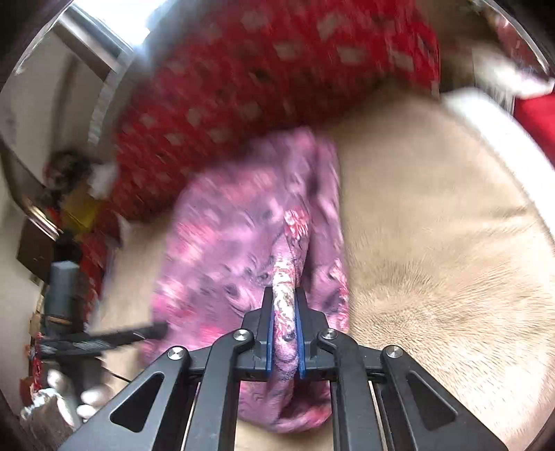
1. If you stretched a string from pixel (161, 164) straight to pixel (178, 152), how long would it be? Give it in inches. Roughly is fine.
3 inches.
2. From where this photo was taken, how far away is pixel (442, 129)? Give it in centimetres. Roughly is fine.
13 centimetres.
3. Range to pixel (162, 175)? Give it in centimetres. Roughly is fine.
46 centimetres.
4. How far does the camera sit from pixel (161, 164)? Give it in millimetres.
431 millimetres.
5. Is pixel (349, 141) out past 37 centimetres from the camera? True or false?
False.
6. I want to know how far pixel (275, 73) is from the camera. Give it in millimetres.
256 millimetres.
